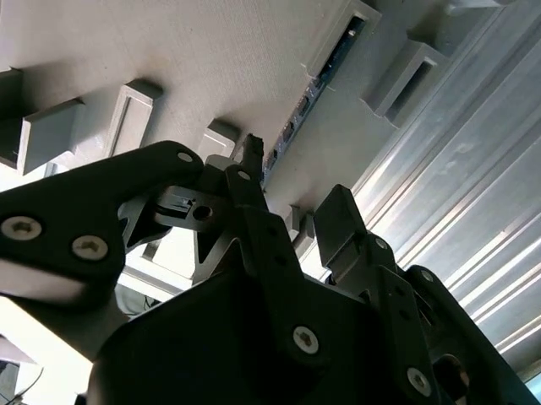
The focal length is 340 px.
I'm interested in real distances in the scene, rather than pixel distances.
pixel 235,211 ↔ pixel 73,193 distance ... 42 mm
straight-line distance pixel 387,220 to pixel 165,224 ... 154 mm
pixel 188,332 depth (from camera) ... 64 mm
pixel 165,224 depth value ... 106 mm
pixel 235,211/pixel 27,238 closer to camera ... pixel 27,238
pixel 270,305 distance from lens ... 69 mm
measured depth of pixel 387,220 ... 215 mm
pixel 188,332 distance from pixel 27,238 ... 35 mm
